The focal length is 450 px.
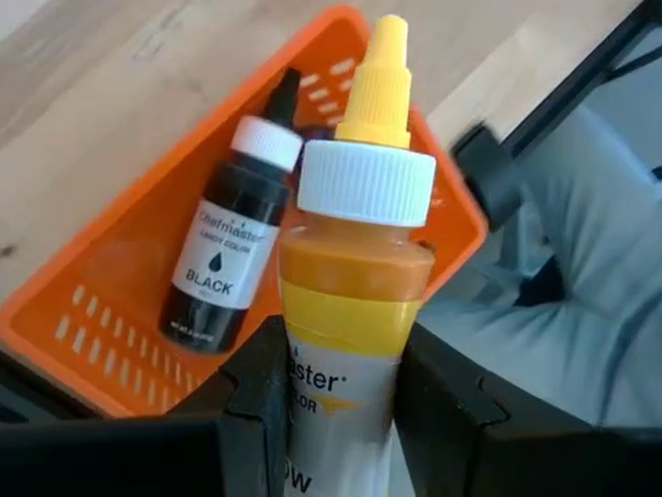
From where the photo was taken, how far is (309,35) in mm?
149

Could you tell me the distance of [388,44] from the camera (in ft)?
0.287

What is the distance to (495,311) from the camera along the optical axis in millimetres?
734

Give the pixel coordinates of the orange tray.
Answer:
[115,311]

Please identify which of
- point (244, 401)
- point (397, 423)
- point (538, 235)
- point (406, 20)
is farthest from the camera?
point (538, 235)

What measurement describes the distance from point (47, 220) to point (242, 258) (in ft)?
0.273

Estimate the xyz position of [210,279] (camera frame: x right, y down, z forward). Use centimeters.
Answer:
(-4.8, 1.2, 17.5)

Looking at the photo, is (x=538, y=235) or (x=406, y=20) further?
(x=538, y=235)

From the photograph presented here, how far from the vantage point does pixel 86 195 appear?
0.179 m

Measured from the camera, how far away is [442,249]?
0.194 meters

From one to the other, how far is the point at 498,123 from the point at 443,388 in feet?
0.721

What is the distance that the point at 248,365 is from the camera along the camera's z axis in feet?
0.252

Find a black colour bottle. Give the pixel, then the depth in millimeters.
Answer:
[219,260], 174 millimeters

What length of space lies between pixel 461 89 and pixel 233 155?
0.441 ft

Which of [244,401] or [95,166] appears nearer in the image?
[244,401]

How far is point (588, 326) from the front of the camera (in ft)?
2.414

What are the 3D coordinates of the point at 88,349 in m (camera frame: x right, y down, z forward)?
(-0.088, 0.037, 0.154)

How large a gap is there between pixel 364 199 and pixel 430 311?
25.16 inches

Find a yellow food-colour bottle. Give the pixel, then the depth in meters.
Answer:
(345, 262), 0.081 meters

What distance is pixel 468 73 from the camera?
9.40 inches
